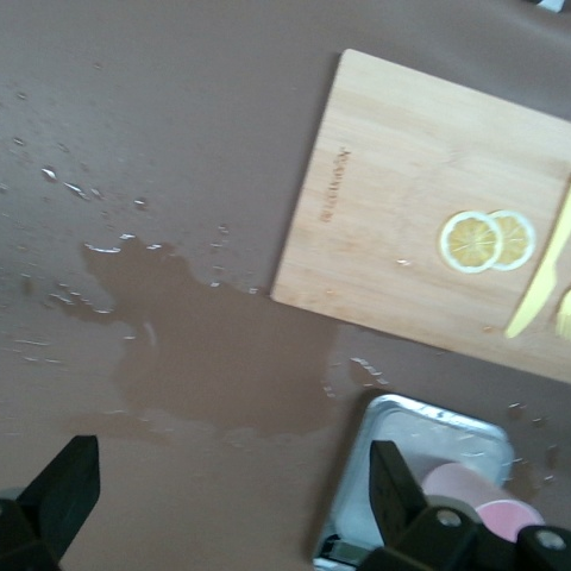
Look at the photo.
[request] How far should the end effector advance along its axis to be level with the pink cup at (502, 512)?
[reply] 7.1 inches
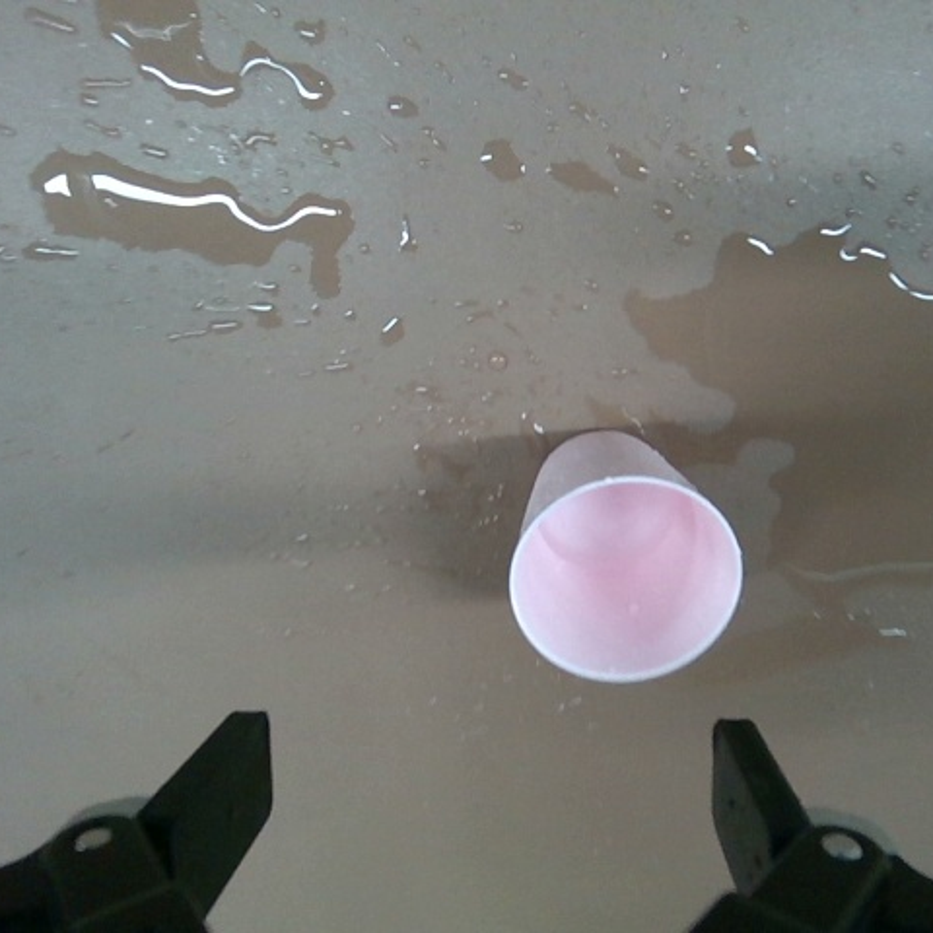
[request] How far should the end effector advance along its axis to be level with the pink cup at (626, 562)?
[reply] 6.3 inches
